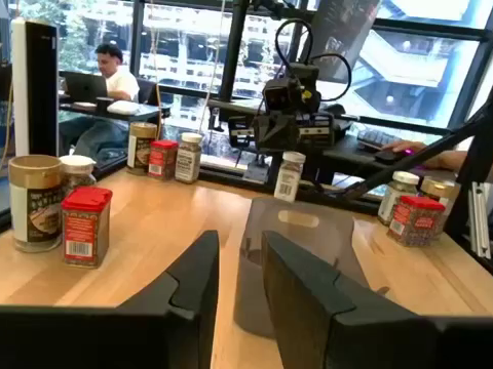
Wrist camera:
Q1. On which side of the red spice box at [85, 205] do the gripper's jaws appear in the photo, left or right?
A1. Right

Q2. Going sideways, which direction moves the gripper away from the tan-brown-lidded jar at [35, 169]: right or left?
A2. Right

